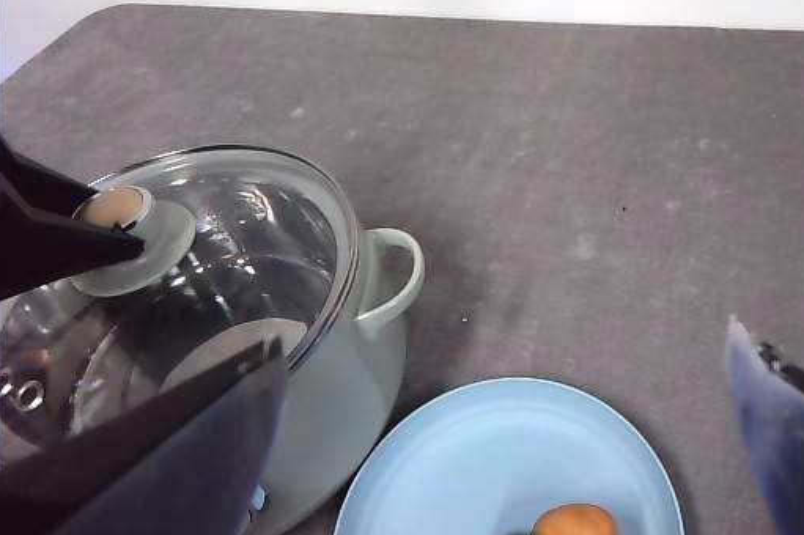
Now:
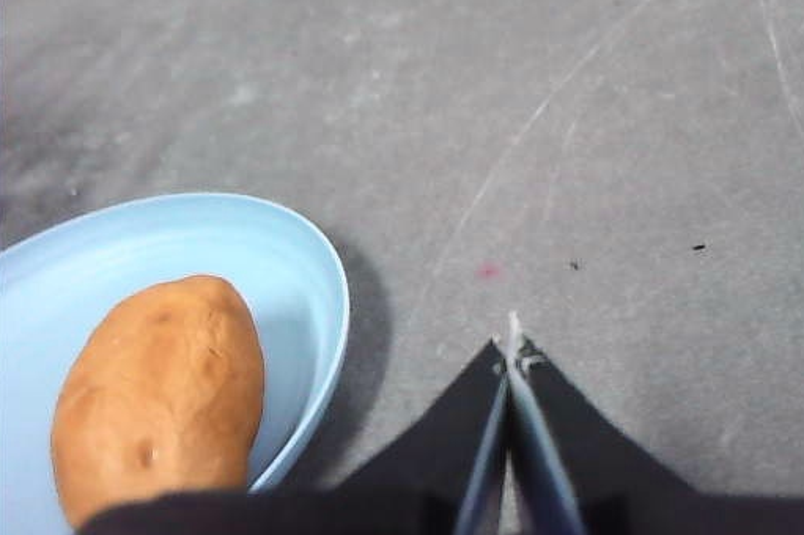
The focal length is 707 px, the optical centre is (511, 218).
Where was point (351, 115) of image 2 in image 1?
[672, 306]
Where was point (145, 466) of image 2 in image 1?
out of view
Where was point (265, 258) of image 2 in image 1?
[612, 454]
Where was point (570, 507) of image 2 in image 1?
on the gripper
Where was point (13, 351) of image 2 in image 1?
[442, 470]
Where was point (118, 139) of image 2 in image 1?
[491, 267]
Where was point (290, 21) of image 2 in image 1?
[620, 165]
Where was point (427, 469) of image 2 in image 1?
on the gripper
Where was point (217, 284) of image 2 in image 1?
[607, 521]
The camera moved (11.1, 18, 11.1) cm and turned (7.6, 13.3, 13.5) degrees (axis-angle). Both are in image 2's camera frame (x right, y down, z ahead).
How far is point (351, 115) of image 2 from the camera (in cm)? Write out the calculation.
Match in image 1: (672, 306)
Lens distortion: small
Corrected for the turn = (672, 306) rotated by (-7.6, -13.3, -13.5) degrees = (535, 378)
Shift in y = 378 − 115 = 263 px
Pixels from centre = 378 − 218 = 160 px
Depth = (focal length × move down − pixels from centre × move ahead) / shift = (707 × 18 − 160 × 11.1) / 263 = (12726 − 1776) / 263 = 10950 / 263 = 41.6 cm
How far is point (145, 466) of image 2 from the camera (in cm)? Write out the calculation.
Match in image 1: out of view, so can't triangulate
Depth ≈ 19.7 cm
